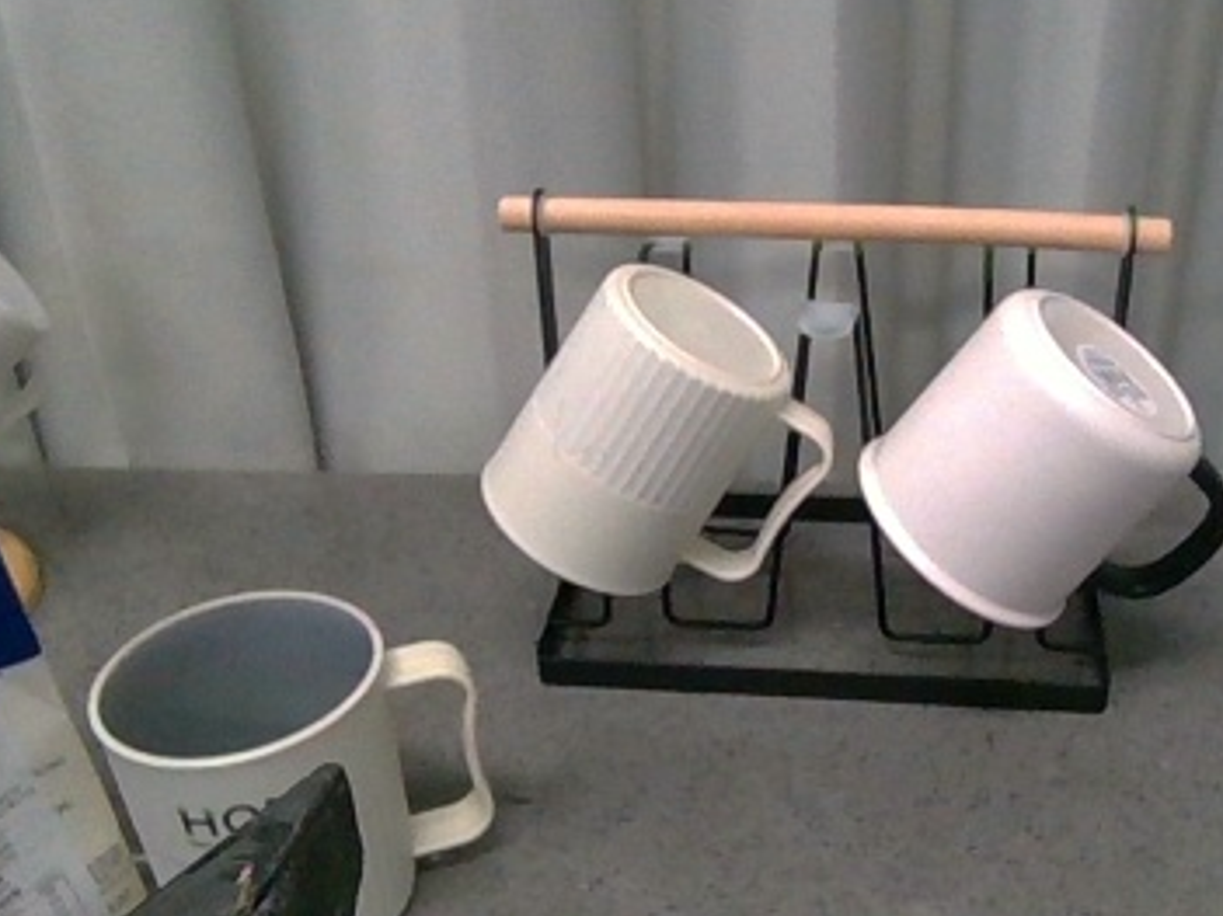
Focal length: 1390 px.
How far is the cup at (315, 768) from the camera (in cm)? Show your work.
True size ~ 13.3 cm
Edges: (95, 680), (483, 835)
Size in the image = sqrt((483 - 95)**2 + (835 - 680)**2) = 418 px
Depth = focal length * true size / size in the image = 1390 * 13.3 / 418 = 44.2 cm
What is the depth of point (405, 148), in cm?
62.9
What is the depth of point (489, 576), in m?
0.622
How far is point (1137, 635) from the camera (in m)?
0.587
